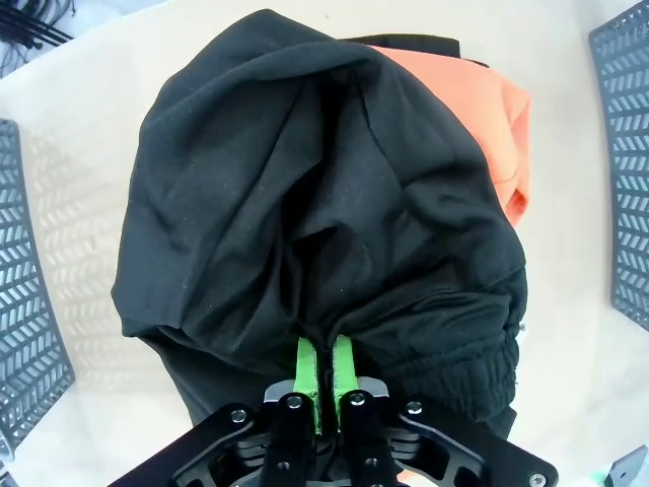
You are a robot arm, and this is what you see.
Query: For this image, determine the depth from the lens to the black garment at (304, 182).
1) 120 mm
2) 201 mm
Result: 1
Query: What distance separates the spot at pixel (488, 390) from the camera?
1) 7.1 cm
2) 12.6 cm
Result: 2
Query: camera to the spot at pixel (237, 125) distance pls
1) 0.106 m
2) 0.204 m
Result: 1
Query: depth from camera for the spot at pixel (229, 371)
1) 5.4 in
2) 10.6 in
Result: 1
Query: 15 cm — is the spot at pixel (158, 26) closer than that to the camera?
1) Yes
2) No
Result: 2
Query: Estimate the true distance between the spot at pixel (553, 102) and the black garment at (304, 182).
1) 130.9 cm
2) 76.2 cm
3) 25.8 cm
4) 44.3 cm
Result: 3
